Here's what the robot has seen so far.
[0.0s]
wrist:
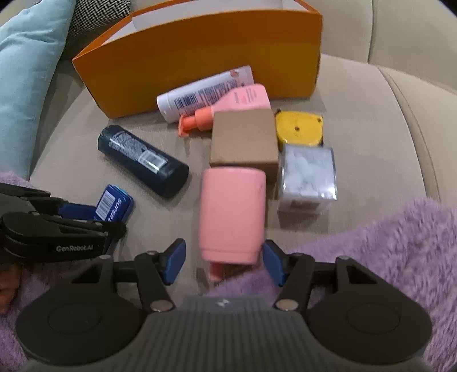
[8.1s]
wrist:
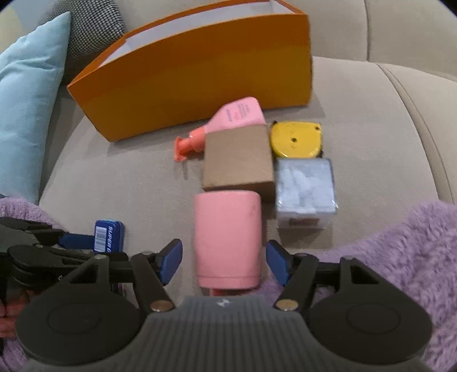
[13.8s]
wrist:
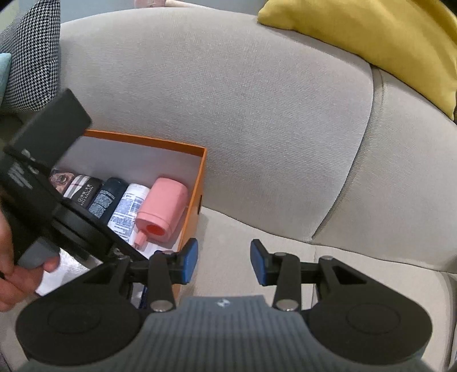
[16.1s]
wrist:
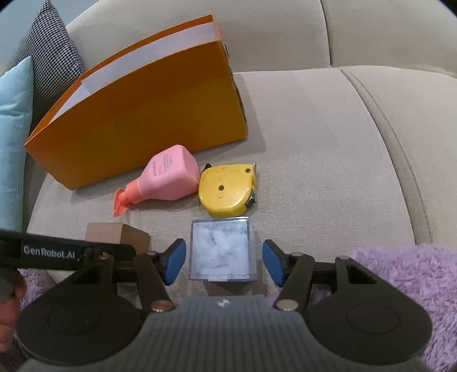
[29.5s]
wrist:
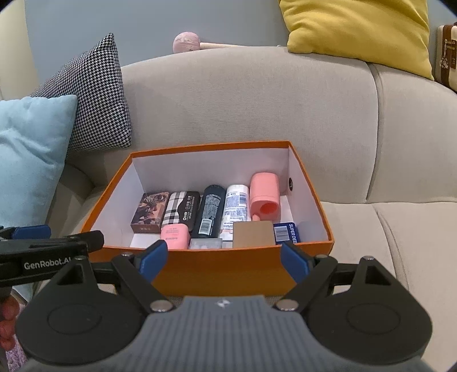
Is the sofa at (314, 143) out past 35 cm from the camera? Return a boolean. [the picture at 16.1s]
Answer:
false
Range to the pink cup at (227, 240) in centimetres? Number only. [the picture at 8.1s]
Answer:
14.2
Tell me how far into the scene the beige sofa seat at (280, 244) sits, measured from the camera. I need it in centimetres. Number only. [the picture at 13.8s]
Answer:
33.0
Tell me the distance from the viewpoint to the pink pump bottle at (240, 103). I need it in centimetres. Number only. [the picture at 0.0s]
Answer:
18.4
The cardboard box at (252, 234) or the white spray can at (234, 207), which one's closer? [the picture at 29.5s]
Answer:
cardboard box
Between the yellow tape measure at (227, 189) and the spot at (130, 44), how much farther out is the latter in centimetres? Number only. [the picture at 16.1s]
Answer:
15.9
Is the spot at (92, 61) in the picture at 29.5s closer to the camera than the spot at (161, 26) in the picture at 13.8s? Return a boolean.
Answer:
false
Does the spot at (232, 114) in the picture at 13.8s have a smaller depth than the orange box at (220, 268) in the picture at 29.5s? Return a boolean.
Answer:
false
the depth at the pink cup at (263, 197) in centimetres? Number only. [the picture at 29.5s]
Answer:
32.6
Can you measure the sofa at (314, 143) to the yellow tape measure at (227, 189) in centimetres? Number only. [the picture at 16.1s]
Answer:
9.6
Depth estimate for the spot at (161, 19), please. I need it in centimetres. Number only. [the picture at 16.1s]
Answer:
29.8
